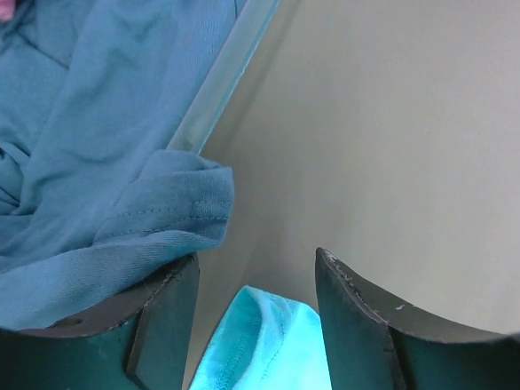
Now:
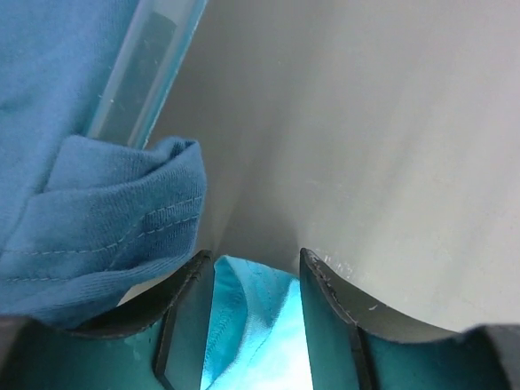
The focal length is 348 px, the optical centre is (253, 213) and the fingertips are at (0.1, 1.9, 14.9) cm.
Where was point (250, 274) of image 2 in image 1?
[266, 299]
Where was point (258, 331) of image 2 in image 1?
[271, 341]
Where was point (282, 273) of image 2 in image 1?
[294, 302]
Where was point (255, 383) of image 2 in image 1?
out of view
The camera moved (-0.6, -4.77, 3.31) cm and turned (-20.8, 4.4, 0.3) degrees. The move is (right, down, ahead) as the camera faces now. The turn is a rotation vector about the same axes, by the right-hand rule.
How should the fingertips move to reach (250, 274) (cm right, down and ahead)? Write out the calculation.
Same point in image 1: (266, 299)
Lens distortion: small
Corrected for the turn = (266, 299) rotated by (20.8, -4.4, -0.3) degrees = (239, 171)
Parallax in y = 171 - 274 = -103 px
Pixels from centre = 171 - 213 = -42 px
Depth = (focal length * move down - pixels from centre * move ahead) / parallax = (348 * (-4.77) - (-42) * 3.31) / (-103) = (-1659.96 - (-139.02)) / (-103) = -1520.94 / (-103) = 14.8 cm
Right of the camera = (x - centre x) * depth / focal length = (250 - 253) * 14.8 / 348 = -0.1 cm
Down from the camera = (y - centre y) * depth / focal length = (274 - 213) * 14.8 / 348 = 2.6 cm
From the fingertips = (right, down, depth) - fingertips = (-0.1, 2.6, 14.8) - (0.1, 1.9, 14.9) = (-0.2, 0.7, -0.1) cm
Between the fingers? yes
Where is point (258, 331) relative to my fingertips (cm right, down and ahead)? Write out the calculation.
Same point in image 1: (271, 341)
Lens distortion: small
Corrected for the turn = (271, 341) rotated by (20.8, -4.4, -0.3) degrees = (244, 209)
Parallax in y = 209 - 331 = -122 px
Pixels from centre = 209 - 213 = -4 px
Depth = (focal length * move down - pixels from centre * move ahead) / parallax = (348 * (-4.77) - (-4) * 3.31) / (-122) = (-1659.96 - (-13.24)) / (-122) = -1646.72 / (-122) = 13.5 cm
Right of the camera = (x - centre x) * depth / focal length = (258 - 253) * 13.5 / 348 = 0.2 cm
Down from the camera = (y - centre y) * depth / focal length = (331 - 213) * 13.5 / 348 = 4.6 cm
From the fingertips = (right, down, depth) - fingertips = (0.2, 4.6, 13.5) - (0.1, 1.9, 14.9) = (0.1, 2.7, -1.4) cm
Between the fingers? maybe
